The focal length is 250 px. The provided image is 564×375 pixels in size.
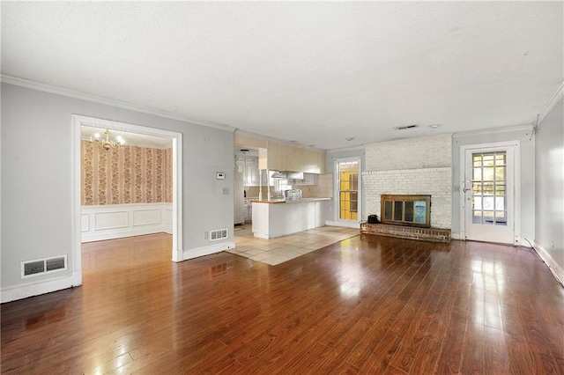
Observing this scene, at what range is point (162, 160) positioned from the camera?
718 centimetres

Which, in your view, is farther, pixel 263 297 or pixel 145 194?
pixel 145 194

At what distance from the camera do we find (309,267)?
392 cm

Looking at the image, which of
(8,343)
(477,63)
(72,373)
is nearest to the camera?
(72,373)

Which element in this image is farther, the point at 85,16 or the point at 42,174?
the point at 42,174

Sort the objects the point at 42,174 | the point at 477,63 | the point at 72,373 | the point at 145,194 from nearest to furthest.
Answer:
1. the point at 72,373
2. the point at 477,63
3. the point at 42,174
4. the point at 145,194

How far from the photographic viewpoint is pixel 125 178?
257 inches

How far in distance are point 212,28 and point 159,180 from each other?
20.2ft

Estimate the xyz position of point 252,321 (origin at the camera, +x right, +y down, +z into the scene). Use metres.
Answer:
(-0.28, 1.26, 2.35)

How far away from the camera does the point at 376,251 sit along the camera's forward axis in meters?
4.87

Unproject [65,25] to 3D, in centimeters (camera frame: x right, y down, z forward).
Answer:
(-161, -121, 186)

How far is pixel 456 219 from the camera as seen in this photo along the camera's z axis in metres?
5.84

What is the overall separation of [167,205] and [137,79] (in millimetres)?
4806

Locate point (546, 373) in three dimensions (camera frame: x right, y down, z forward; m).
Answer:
(1.76, 1.24, 1.66)

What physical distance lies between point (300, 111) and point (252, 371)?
3469mm

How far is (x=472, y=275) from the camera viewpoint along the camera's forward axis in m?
3.52

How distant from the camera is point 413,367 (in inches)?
67.9

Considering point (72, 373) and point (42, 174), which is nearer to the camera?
point (72, 373)

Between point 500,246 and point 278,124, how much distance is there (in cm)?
513

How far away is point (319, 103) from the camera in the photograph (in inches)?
145

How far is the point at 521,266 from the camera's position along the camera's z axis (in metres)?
3.88

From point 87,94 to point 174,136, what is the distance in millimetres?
1246

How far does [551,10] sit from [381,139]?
4.78m
